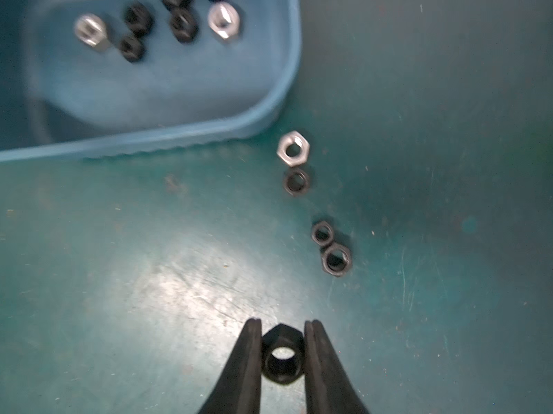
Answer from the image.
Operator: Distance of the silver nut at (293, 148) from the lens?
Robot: 199 millimeters
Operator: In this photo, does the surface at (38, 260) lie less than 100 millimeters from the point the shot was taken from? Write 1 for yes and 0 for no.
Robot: 0
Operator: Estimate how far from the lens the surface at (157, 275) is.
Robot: 205 millimeters
